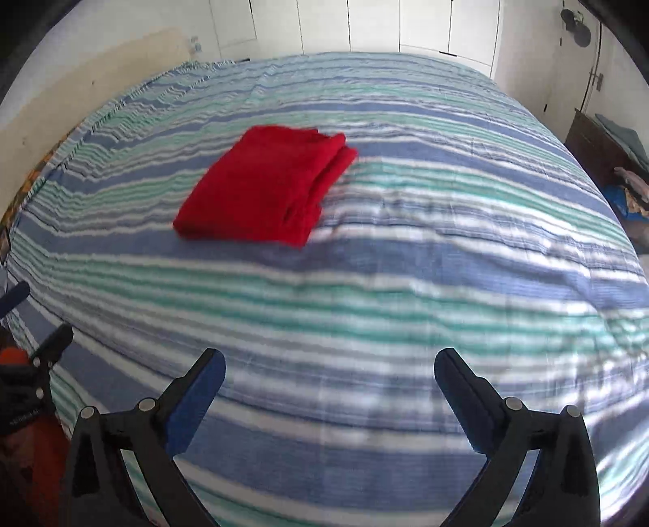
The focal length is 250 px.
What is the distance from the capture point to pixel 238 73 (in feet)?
2.583

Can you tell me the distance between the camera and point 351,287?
232mm

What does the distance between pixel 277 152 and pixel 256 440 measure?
334mm

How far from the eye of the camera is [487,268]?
0.748 feet

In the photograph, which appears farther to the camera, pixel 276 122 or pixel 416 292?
pixel 276 122

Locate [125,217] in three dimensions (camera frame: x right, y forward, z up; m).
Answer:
(-0.380, 0.342, 0.112)

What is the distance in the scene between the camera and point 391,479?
13.9cm

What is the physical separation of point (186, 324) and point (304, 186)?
0.652 ft

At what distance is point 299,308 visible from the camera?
0.739 ft

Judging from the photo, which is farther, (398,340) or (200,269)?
(200,269)

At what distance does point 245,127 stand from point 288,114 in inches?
3.85

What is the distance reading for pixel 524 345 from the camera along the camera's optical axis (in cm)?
18.2

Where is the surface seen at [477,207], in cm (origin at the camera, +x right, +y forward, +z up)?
(19.1, 27.1, 9.0)

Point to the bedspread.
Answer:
(405, 283)

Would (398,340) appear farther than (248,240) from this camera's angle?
No

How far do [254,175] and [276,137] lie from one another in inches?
4.38

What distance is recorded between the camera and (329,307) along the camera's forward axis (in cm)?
22.4

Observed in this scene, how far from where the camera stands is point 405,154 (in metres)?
0.334
